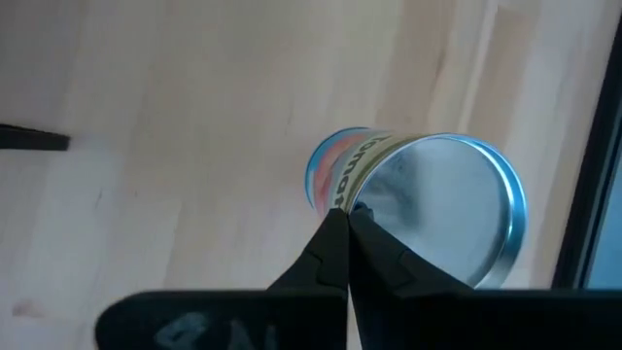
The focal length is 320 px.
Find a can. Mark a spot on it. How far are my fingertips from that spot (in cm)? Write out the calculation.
Where the fingertips would meet: at (342, 225), depth ≈ 10.9 cm
Can: at (437, 185), depth ≈ 13.2 cm
Ahead = object depth − fingertip depth = 13.2 − 10.9 = 2.3 cm
Right of the fingertips ≈ 4.2 cm
Down from the fingertips ≈ -1.3 cm
Distance = √(ahead² + right² + down²) = √(2.3² + 4.2² + (-1.3)²) = 5.0 cm
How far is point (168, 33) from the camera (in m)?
0.240
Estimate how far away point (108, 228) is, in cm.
23.7
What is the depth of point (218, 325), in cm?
3.4
